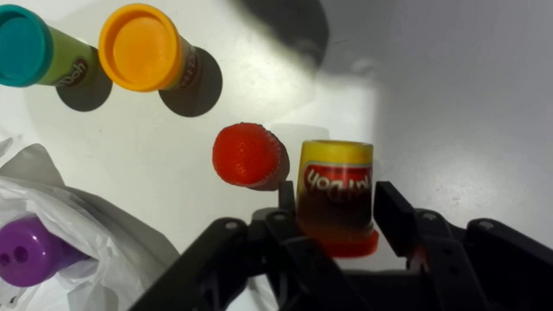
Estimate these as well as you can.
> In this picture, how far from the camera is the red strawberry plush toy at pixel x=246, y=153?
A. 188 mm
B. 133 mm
A
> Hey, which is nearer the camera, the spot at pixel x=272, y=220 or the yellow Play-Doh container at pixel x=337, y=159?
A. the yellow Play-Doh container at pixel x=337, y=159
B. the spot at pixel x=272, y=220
B
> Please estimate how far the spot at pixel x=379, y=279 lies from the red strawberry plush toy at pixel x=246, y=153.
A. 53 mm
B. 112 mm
B
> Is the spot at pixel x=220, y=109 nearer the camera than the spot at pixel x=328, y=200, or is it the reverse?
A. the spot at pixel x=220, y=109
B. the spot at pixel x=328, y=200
B
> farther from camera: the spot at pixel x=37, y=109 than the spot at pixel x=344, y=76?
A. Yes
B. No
A
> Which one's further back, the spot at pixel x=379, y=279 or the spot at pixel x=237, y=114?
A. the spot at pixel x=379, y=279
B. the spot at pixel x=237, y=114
B
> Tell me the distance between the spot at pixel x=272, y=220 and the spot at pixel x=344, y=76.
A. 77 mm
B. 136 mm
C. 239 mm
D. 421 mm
B
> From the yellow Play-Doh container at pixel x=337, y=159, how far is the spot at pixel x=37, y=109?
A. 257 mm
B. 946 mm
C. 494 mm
A
